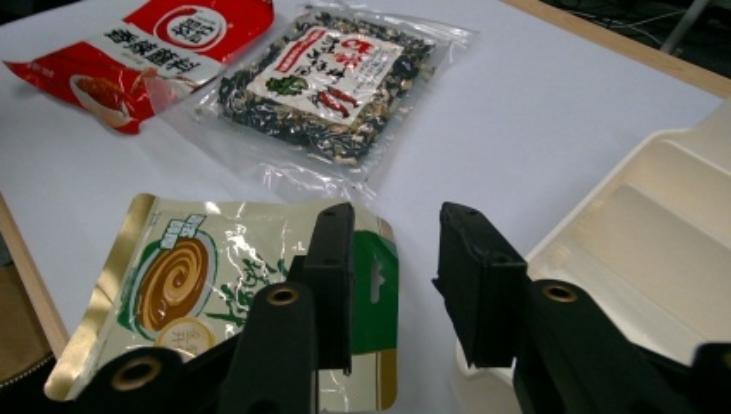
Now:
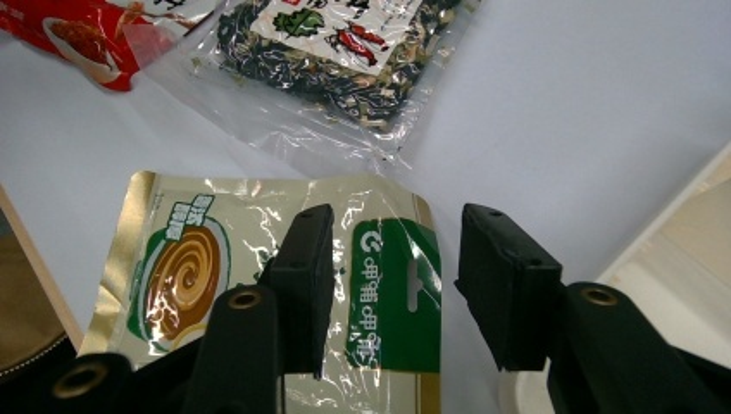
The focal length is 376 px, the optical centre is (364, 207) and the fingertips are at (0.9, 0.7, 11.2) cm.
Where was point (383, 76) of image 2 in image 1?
[354, 126]
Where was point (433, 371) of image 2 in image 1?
[391, 349]
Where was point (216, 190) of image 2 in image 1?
[207, 211]
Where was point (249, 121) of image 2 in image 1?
[241, 156]
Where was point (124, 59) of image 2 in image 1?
[136, 108]
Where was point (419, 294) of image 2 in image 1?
[381, 288]
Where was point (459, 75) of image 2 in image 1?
[416, 127]
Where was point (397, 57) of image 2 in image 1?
[366, 112]
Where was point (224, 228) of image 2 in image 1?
[214, 240]
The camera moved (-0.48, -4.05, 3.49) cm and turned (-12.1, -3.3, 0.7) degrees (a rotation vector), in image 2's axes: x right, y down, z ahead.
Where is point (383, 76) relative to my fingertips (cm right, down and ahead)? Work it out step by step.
Match in image 1: (354, 126)
Lens distortion: small
With the camera's turn undone = (354, 126) rotated by (12.1, 3.3, -0.7) degrees = (374, 38)
Shift in y = 38 - 76 = -38 px
Pixels from centre = 38 - 207 = -169 px
Depth = (focal length * move down - pixels from centre * move ahead) / shift = (376 * (-4.05) - (-169) * 3.49) / (-38) = (-1522.8 - (-589.81)) / (-38) = -932.99 / (-38) = 24.6 cm
Right of the camera = (x - centre x) * depth / focal length = (383 - 364) * 24.6 / 376 = 1.2 cm
Down from the camera = (y - centre y) * depth / focal length = (76 - 207) * 24.6 / 376 = -8.6 cm
From the fingertips = (right, down, depth) - fingertips = (1.2, -8.6, 24.6) - (0.9, 0.7, 11.2) = (0.3, -9.3, 13.4) cm
Between the fingers? no
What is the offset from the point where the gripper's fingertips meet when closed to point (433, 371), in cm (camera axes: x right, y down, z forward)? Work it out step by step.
Match in image 1: (391, 349)
Lens distortion: small
With the camera's turn undone = (391, 349) rotated by (12.1, 3.3, -0.7) degrees = (412, 264)
Shift in y = 264 - 371 = -107 px
Pixels from centre = 264 - 207 = 57 px
Depth = (focal length * move down - pixels from centre * move ahead) / shift = (376 * (-4.05) - 57 * 3.49) / (-107) = (-1522.8 - 198.93) / (-107) = -1721.73 / (-107) = 16.1 cm
Right of the camera = (x - centre x) * depth / focal length = (433 - 364) * 16.1 / 376 = 3.0 cm
Down from the camera = (y - centre y) * depth / focal length = (371 - 207) * 16.1 / 376 = 7.0 cm
From the fingertips = (right, down, depth) - fingertips = (3.0, 7.0, 16.1) - (0.9, 0.7, 11.2) = (2.1, 6.3, 4.9) cm
Between the fingers? no
